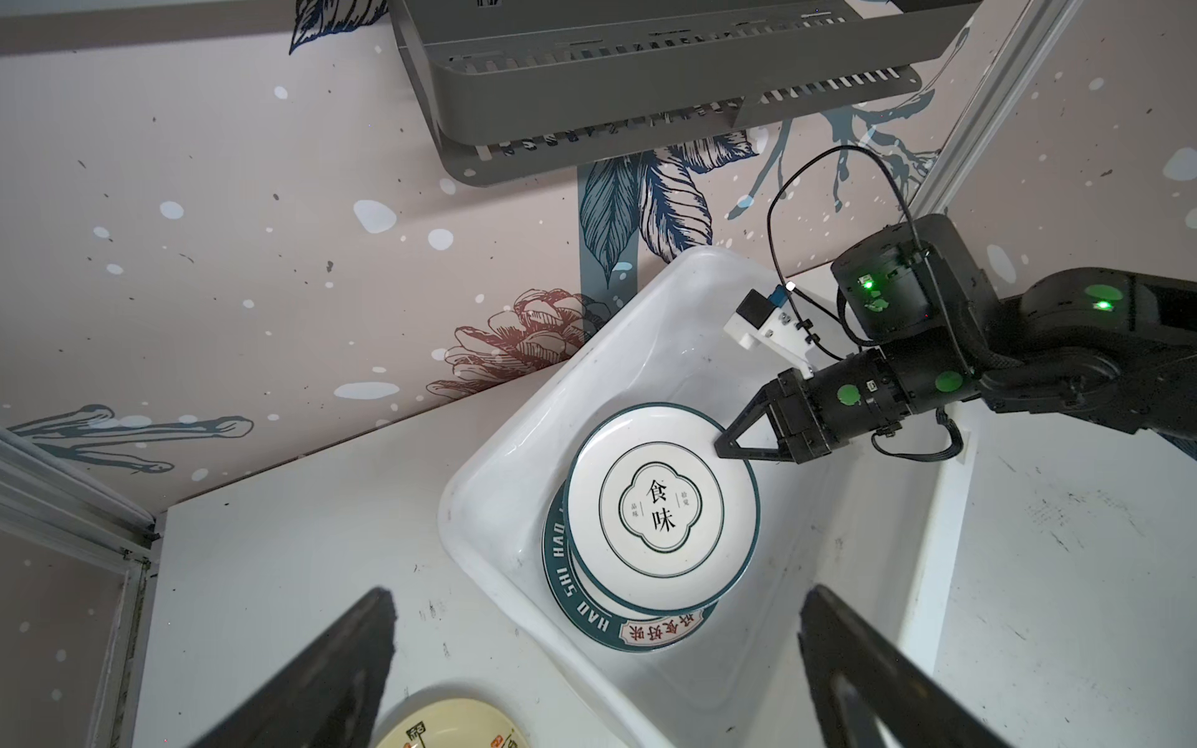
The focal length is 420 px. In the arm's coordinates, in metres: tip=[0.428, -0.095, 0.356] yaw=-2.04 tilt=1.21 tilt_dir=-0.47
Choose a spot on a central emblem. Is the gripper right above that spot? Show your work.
Central emblem: pixel (662, 512)
Where the gripper would land: (590, 714)
Offset right in the image ≈ 0.069 m
Offset up in the image ≈ 0.148 m
Image right, in the arm's axes = (cos(yaw), sin(yaw)) = (cos(-2.04), sin(-2.04)) = (-0.452, -0.892)
Image up, in the arm's axes = (-sin(yaw), cos(yaw)) = (0.892, -0.452)
Move = offset right × image right + offset up × image up = 0.069 × (-0.452, -0.892) + 0.148 × (0.892, -0.452) = (0.101, -0.128) m
New position = tip + move = (0.428, -0.095) + (0.101, -0.128) = (0.529, -0.223) m
Length of the move = √(0.101² + (-0.128)²) = 0.163 m
Lined up (within 0.02 m)? 0.163 ≥ 0.02, so no
